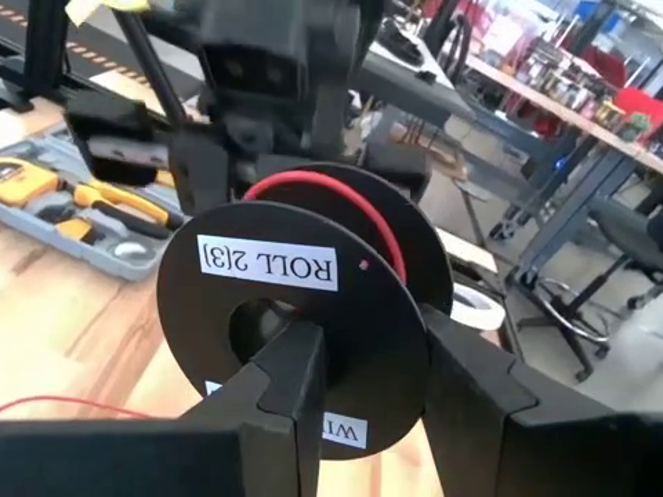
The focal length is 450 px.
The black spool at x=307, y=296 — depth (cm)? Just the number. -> 9.5
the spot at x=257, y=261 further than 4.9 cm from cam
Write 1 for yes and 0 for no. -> 1
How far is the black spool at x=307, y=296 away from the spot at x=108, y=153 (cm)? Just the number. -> 19.3
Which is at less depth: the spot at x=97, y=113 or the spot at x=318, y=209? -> spot at x=318, y=209
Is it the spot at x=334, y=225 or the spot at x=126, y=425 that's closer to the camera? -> spot at x=126, y=425
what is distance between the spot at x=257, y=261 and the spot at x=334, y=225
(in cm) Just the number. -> 2.0
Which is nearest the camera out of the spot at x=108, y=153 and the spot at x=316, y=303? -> spot at x=316, y=303
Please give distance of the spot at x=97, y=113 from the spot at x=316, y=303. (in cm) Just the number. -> 18.5
